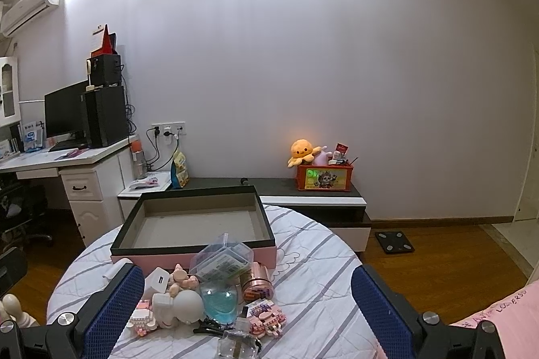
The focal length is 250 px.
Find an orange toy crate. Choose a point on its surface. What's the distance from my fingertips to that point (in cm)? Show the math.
Where the fingertips would meet: at (248, 264), depth ≈ 12.9 cm
Orange toy crate: at (310, 177), depth ≈ 141.9 cm
Ahead = object depth - fingertip depth = 141.9 - 12.9 = 129.0 cm
Right of the fingertips ≈ 37.4 cm
Down from the fingertips ≈ -14.9 cm
Total distance = sqrt(ahead^2 + right^2 + down^2) = sqrt(129.0^2 + 37.4^2 + (-14.9)^2) = 135.1 cm
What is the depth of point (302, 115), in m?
1.483
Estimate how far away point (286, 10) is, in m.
1.208
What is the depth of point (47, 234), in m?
1.575
